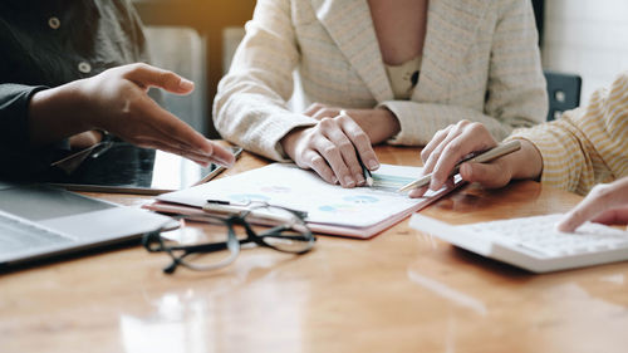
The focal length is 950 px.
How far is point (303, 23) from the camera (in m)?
1.48
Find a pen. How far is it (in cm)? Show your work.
Location: (472, 158)
Endpoints: (397, 191), (520, 143)
Span in the image = sqrt((520 - 397)^2 + (191 - 143)^2) = 132 px
Actual span ≈ 14.4 cm
Depth = focal length * actual span / span in the image = 950 * 14.4 / 132 = 103.6 cm
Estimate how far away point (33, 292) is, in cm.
75.9
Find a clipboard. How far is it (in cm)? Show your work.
Location: (312, 199)
Endpoints: (143, 206), (460, 186)
Span in the image = sqrt((460 - 143)^2 + (206 - 186)^2) = 318 px
Actual span ≈ 32.3 cm
Depth = focal length * actual span / span in the image = 950 * 32.3 / 318 = 96.5 cm
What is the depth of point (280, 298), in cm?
75.2
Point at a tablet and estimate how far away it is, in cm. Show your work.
Location: (128, 171)
Endpoints: (53, 168), (236, 156)
Span in the image = sqrt((236 - 53)^2 + (168 - 156)^2) = 183 px
Actual span ≈ 21.4 cm
Depth = focal length * actual span / span in the image = 950 * 21.4 / 183 = 111.1 cm
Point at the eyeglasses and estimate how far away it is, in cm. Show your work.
Location: (231, 236)
Endpoints: (146, 249), (307, 226)
Span in the image = sqrt((307 - 146)^2 + (249 - 226)^2) = 163 px
Actual span ≈ 14.6 cm
Depth = focal length * actual span / span in the image = 950 * 14.6 / 163 = 85.1 cm
